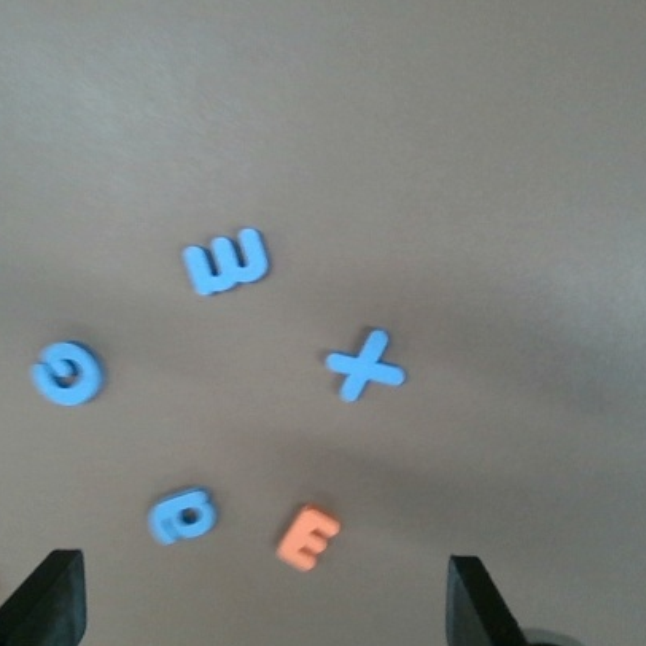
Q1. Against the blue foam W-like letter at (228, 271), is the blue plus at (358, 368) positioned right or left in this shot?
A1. Right.

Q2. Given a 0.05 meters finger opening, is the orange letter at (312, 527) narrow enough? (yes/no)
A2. Yes.

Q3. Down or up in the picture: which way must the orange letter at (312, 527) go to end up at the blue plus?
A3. Up.

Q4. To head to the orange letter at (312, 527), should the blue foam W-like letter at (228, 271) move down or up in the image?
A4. Down.

